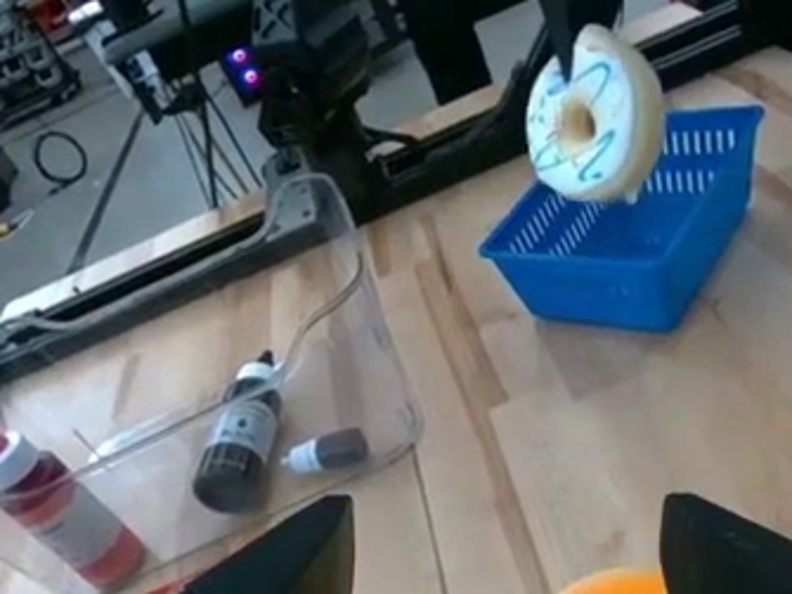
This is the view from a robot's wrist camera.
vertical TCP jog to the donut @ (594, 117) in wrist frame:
0.05 m up
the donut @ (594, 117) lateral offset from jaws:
0.06 m to the right
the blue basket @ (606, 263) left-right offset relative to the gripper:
0.07 m to the right
